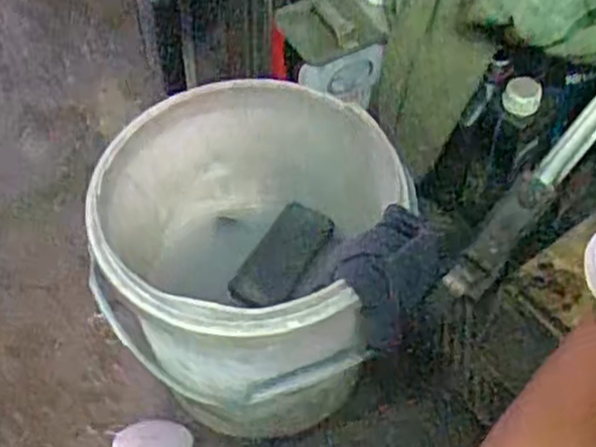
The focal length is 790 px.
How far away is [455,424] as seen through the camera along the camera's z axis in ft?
2.912

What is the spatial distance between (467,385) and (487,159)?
26.0 cm

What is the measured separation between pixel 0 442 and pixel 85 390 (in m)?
0.107

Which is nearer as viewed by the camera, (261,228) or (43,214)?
(261,228)

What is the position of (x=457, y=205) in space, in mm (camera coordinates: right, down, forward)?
(192, -22, 956)

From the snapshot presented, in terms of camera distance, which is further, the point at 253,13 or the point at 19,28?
the point at 19,28

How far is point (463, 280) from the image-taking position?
0.961 metres

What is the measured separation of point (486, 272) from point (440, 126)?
0.196 meters

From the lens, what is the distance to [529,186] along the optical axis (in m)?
0.940

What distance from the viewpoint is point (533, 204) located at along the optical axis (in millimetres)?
948

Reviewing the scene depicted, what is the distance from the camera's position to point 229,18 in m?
1.142

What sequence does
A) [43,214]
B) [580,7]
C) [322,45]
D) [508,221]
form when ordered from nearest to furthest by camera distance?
1. [580,7]
2. [322,45]
3. [508,221]
4. [43,214]

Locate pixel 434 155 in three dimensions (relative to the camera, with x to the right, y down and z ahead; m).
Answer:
(0.157, -0.078, 0.918)

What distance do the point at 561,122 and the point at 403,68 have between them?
19.0cm

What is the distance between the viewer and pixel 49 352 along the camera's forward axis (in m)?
0.972

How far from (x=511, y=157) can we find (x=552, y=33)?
0.185 m

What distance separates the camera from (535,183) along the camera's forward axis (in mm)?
938

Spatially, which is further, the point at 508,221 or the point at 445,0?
the point at 508,221

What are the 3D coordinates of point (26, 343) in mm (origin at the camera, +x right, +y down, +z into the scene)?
(-337, 149, 981)

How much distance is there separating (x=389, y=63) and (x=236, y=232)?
0.868 feet

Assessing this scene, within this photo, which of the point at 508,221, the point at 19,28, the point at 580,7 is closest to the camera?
the point at 580,7

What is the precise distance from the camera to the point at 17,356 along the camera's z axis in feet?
3.187

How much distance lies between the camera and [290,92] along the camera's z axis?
79.4 centimetres
